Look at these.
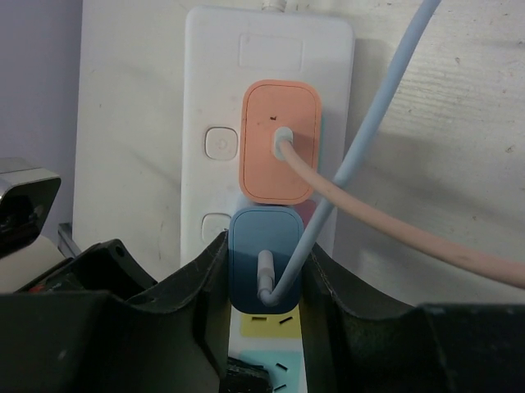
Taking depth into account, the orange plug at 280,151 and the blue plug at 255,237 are 3.5 centimeters apart.
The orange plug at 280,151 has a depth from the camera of 9.9 centimeters.
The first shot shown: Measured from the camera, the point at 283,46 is 14.2 centimeters away.
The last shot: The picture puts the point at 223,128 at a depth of 14.4 centimeters.
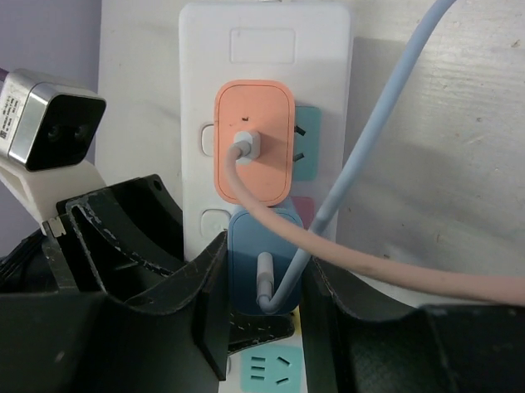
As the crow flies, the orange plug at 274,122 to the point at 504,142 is 9.9 centimeters.
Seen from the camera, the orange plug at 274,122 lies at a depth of 12.0 centimeters.
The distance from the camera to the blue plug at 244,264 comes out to 10.2 centimeters.
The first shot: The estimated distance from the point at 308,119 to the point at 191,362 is 8.1 centimeters.
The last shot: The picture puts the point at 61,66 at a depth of 47.9 centimeters.
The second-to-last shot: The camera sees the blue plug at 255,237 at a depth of 11.7 centimeters.
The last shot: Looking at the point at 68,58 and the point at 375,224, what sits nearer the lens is the point at 375,224.
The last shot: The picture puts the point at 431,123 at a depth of 15.5 centimeters.
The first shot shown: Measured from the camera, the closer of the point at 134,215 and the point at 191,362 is the point at 191,362.
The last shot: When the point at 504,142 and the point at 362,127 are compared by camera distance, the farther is the point at 362,127.
